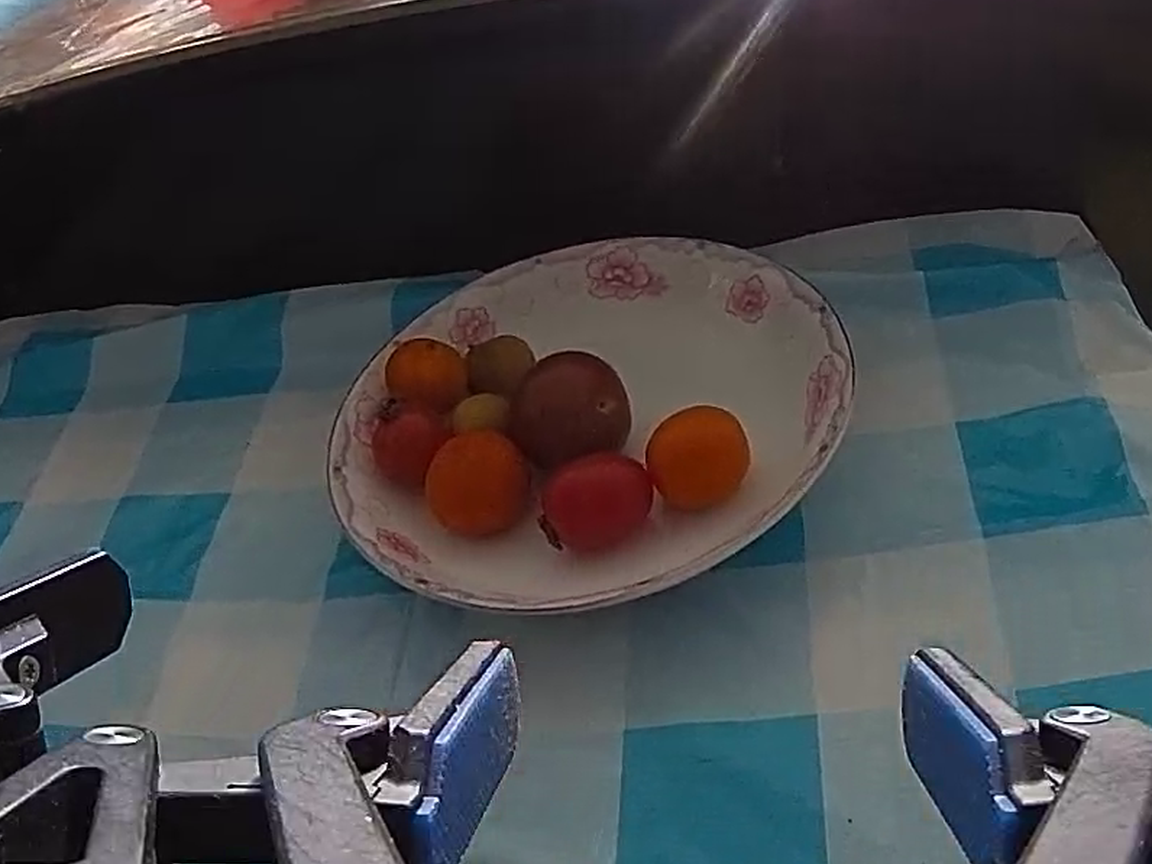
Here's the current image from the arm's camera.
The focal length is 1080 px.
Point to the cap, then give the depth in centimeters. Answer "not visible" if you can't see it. not visible
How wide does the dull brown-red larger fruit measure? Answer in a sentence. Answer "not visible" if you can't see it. The width across the dull brown-red larger fruit works out to 3.9 cm.
